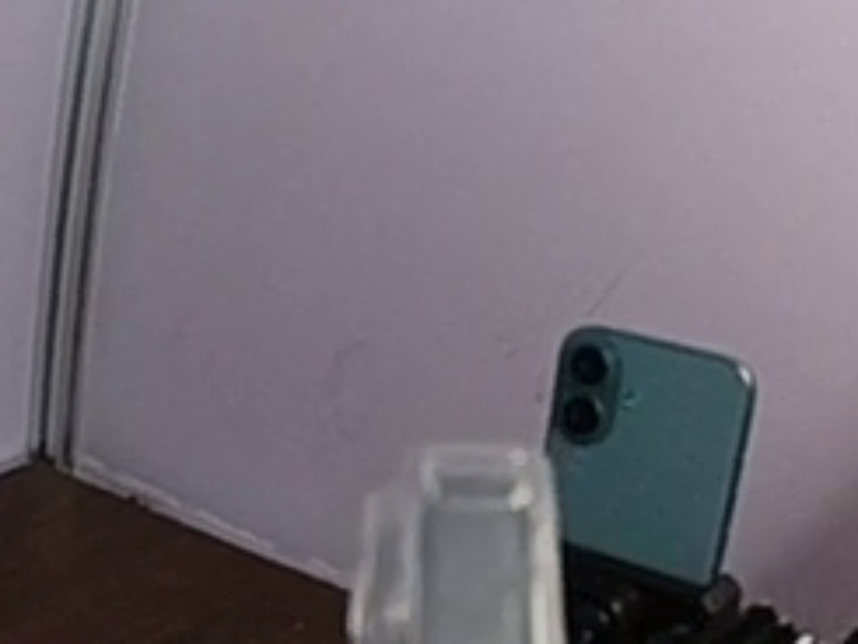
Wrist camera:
I'm about to grab the phone at x=646, y=411. How wide is it? -> approximately 6.8 cm
